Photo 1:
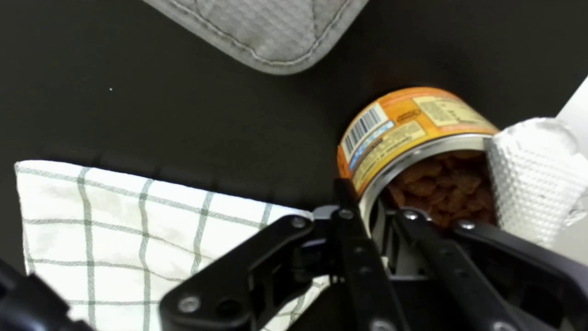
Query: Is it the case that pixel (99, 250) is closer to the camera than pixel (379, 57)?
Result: Nope.
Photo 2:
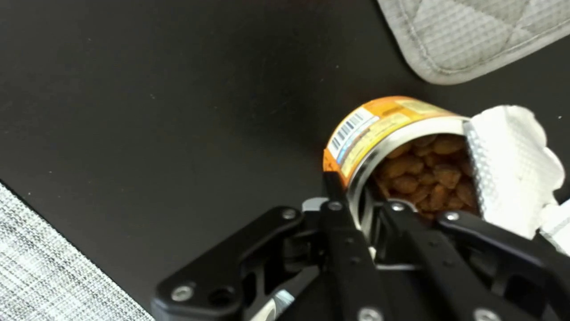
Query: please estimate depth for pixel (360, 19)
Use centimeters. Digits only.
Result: 18.0
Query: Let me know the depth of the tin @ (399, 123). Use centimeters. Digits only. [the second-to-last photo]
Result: 15.6
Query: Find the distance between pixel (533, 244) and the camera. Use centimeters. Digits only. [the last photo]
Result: 10.6
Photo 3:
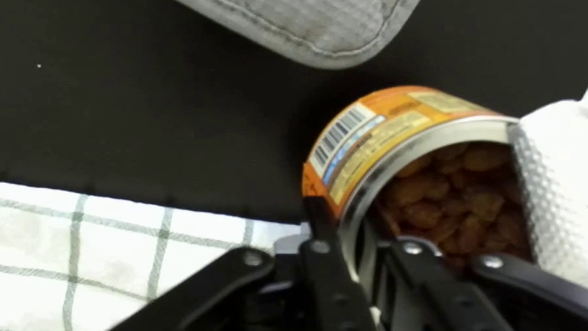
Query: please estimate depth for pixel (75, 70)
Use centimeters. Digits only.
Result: 19.6
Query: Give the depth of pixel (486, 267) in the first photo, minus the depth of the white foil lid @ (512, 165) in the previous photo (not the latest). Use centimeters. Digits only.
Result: -3.0
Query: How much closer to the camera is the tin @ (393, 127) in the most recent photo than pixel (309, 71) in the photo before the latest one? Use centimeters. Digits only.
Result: 2.9
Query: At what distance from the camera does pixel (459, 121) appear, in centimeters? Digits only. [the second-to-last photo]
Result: 14.8
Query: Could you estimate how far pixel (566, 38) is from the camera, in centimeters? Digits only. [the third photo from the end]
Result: 17.1
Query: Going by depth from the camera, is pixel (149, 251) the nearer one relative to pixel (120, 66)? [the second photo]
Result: Nope.
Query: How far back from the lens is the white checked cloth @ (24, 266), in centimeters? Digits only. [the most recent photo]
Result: 21.3
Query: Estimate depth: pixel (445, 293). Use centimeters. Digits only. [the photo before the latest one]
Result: 7.7
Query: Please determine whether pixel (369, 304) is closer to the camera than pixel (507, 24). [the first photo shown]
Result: Yep.
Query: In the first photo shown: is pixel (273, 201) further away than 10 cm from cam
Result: Yep.
